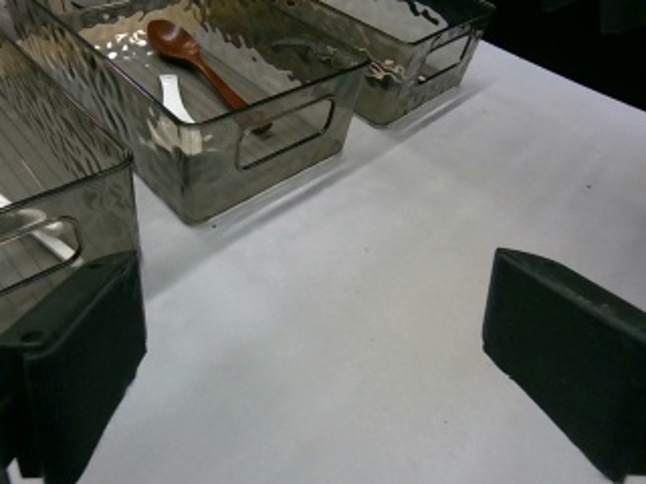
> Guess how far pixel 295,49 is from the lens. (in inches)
13.5 in
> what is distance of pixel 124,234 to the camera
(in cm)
21.6 cm
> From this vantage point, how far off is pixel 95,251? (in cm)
20.8 cm
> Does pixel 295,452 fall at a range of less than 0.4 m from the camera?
yes
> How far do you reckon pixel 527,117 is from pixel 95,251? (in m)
0.420 m
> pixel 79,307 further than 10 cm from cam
no
